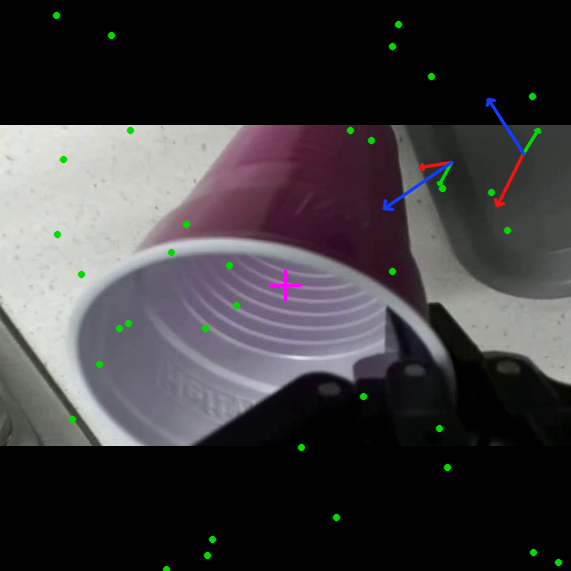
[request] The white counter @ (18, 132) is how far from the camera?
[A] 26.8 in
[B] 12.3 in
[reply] B
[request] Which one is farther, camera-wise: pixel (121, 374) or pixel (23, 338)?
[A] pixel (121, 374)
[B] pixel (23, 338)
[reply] B
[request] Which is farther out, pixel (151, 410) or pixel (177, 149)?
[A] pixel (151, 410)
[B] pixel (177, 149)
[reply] B
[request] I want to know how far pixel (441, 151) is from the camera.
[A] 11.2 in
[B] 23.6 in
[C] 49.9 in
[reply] A
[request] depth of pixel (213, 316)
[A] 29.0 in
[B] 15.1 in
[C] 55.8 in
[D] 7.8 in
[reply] D
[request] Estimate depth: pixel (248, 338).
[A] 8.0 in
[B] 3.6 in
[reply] A
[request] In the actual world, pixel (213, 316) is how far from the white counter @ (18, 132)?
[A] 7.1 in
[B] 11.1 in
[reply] A
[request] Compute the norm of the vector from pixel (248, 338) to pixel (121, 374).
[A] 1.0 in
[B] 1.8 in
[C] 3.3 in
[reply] B
